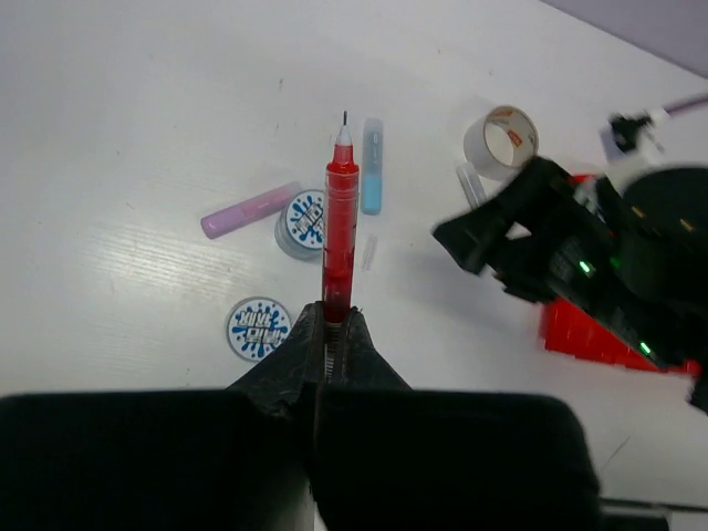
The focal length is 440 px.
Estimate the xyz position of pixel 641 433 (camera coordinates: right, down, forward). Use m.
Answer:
(0.421, 0.240, 0.629)

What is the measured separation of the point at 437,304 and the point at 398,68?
31.0 centimetres

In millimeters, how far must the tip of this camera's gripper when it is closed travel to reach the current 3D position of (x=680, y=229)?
173

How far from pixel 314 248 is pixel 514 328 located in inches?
12.15

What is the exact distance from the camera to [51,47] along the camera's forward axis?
17.45 inches

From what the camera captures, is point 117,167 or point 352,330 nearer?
point 352,330

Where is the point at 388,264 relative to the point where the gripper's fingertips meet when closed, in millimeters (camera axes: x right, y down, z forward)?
(49, -22, 384)

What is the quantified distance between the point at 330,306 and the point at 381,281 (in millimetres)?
393

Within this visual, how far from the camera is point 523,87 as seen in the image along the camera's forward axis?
61.8 centimetres

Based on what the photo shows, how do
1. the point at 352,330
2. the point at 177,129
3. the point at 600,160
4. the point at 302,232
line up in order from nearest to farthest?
the point at 352,330, the point at 302,232, the point at 177,129, the point at 600,160

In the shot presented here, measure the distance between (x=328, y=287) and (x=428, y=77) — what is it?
0.52m

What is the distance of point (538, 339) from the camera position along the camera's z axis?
58.9 cm

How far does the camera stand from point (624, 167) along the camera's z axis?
0.24 m

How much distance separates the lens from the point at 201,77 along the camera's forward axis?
48.5 centimetres

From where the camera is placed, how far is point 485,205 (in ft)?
1.11

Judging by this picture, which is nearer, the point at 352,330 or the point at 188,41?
the point at 352,330

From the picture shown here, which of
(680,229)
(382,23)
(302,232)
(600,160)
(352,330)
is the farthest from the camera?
(600,160)

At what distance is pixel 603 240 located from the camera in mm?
267

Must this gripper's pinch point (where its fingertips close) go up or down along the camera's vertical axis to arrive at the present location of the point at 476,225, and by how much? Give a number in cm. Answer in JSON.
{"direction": "up", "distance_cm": 5.2}

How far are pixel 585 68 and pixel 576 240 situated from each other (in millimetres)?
506

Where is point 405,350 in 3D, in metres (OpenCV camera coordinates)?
(0.063, 0.098, 0.531)

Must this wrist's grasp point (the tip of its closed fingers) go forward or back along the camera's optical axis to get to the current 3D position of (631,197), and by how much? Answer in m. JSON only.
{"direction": "forward", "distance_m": 0.070}

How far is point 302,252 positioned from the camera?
0.45 meters

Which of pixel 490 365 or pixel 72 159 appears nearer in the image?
pixel 72 159

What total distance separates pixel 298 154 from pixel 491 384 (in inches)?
14.91

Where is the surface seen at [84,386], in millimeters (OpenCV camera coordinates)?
(-268, 116, 427)

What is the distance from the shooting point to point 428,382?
536 millimetres
